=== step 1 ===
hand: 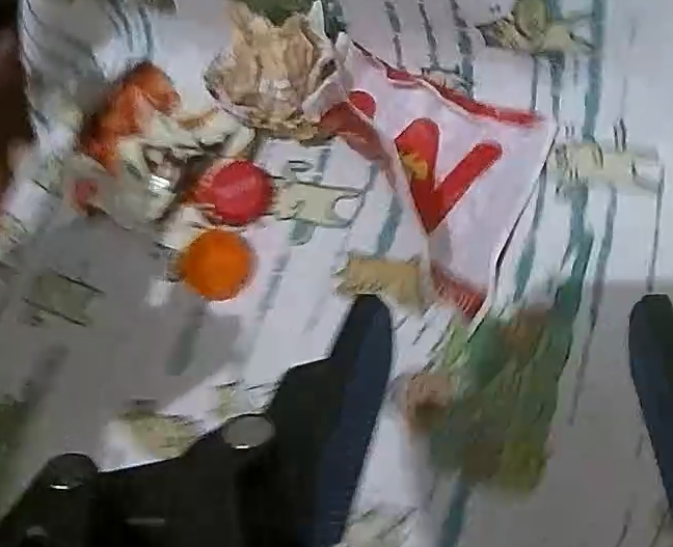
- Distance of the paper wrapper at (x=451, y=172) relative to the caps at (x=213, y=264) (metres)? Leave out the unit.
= 0.116
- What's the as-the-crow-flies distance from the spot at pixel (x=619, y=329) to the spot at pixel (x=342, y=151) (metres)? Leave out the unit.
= 0.151
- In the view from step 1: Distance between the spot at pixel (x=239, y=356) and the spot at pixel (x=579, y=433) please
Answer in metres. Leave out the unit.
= 0.140
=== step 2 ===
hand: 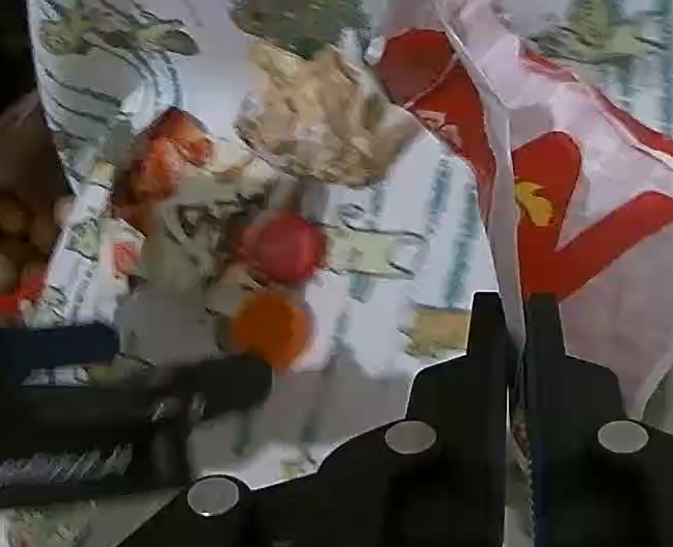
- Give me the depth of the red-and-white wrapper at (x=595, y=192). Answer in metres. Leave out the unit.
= 0.131
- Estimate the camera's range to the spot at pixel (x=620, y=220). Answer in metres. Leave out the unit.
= 0.130
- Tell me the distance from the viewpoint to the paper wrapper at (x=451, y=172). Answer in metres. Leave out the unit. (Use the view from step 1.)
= 0.278
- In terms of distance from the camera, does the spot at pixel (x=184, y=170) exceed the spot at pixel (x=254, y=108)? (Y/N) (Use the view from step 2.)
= Y
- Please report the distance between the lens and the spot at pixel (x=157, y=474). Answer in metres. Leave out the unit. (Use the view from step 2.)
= 0.145
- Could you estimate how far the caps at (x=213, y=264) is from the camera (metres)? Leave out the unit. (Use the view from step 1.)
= 0.290
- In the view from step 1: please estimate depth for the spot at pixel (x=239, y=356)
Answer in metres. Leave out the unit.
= 0.272
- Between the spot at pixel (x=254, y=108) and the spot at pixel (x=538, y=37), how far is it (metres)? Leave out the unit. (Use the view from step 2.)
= 0.118
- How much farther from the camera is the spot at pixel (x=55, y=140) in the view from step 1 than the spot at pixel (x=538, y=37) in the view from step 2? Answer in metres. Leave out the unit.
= 0.139
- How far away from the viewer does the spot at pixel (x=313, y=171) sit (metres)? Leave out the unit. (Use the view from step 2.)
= 0.260
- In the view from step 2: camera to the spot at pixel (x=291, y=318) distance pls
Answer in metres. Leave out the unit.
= 0.263
